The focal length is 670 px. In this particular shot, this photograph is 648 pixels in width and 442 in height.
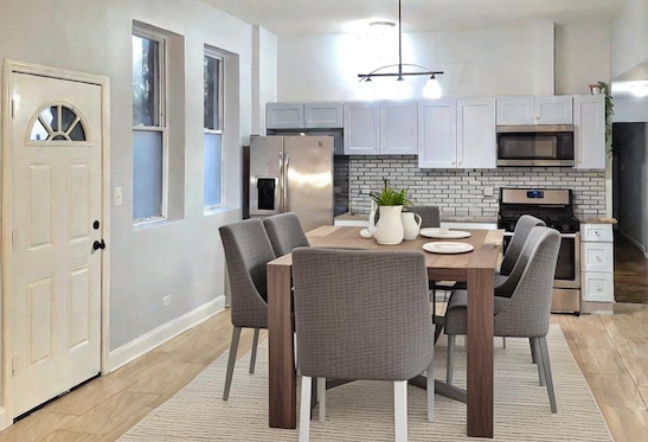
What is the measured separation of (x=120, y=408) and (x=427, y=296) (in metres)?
1.94

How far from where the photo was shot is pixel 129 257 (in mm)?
4553

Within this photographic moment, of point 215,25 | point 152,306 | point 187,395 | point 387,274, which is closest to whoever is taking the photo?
point 387,274

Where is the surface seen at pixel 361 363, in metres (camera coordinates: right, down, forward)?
(0.16, 0.59, 2.77)

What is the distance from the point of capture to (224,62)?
6.28 m

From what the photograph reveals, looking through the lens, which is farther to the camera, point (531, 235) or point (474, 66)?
point (474, 66)

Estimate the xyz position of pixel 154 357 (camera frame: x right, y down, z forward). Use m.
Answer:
(-1.18, 0.95, 4.67)

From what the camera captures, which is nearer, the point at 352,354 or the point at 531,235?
the point at 352,354

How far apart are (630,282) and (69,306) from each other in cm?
612

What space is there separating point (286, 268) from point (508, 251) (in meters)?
1.90

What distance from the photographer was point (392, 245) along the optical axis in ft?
12.8

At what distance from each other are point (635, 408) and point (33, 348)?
3.27m

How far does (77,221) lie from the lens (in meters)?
3.98

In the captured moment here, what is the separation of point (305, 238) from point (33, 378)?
1861 mm

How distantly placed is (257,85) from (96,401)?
371cm

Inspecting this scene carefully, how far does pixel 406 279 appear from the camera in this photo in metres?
2.70

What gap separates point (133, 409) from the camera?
3.67 metres

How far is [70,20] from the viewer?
12.7ft

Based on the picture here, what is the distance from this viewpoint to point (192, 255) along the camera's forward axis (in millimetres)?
5490

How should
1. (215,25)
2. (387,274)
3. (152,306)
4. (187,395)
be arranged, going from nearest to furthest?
(387,274) → (187,395) → (152,306) → (215,25)

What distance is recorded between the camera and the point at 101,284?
4.22 metres

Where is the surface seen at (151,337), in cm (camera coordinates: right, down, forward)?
(-125, 84, 485)

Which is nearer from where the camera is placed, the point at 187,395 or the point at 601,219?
the point at 187,395
